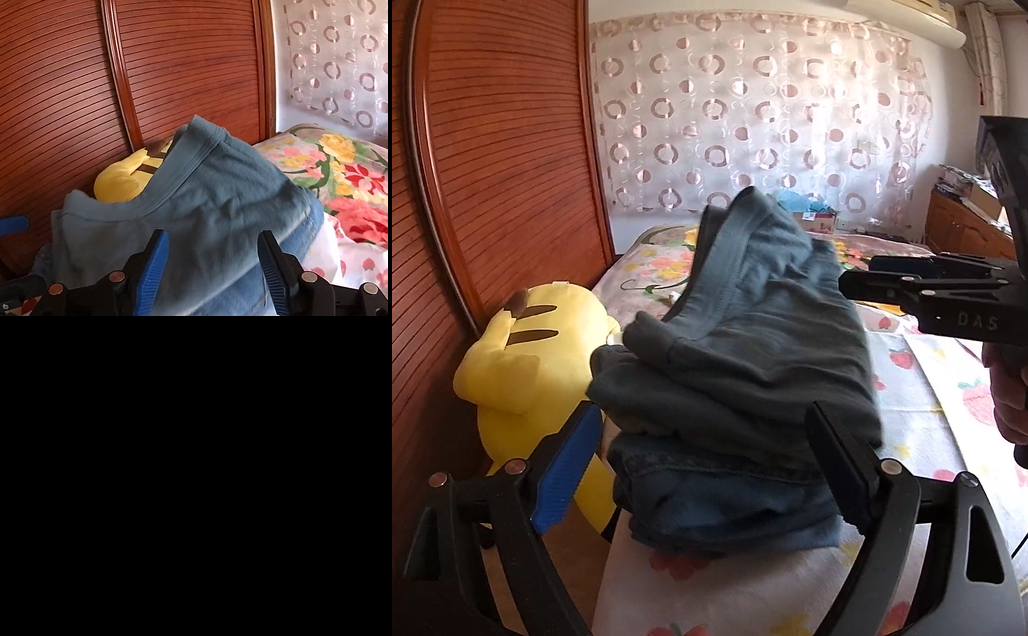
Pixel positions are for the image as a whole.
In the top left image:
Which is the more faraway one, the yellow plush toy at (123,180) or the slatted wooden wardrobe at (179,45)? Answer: slatted wooden wardrobe
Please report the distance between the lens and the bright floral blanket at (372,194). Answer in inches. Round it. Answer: 24
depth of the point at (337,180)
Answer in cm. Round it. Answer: 71
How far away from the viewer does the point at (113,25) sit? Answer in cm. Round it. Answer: 61
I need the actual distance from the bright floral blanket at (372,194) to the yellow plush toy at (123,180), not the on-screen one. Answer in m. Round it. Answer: 0.84
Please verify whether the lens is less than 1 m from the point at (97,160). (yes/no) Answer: yes
